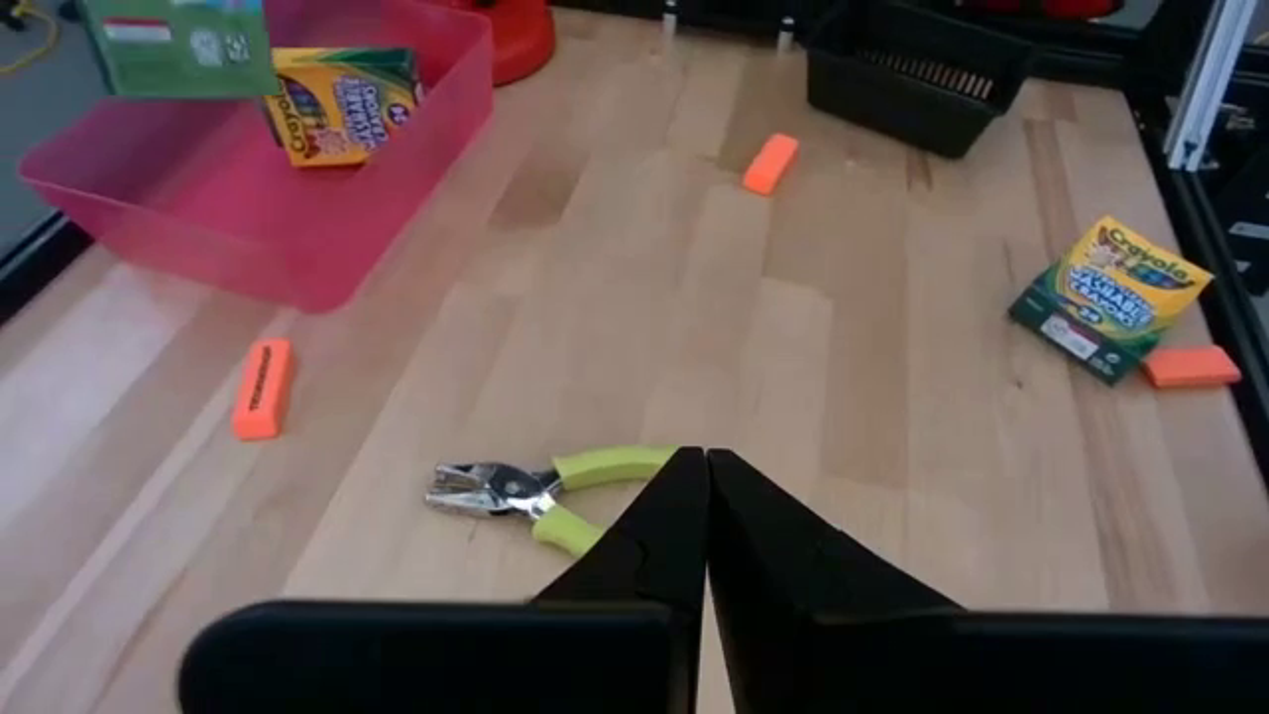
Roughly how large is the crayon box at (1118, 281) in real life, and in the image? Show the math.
Actual size ≈ 7.9 cm
Edge pixels: (1068, 354), (1147, 240)
Apparent size = √((1147 - 1068)² + (354 - 240)²) = 139 px
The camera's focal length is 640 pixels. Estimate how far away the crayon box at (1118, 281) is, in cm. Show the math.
Distance = focal length · actual size / apparent size = 640 · 7.9 / 139 = 36.4 cm
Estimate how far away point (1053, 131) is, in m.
0.52
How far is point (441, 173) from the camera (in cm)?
45.9
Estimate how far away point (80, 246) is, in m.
0.41
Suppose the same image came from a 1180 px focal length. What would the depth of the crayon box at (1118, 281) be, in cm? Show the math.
Distance = focal length · actual size / apparent size = 1180 · 7.9 / 139 = 67.1 cm
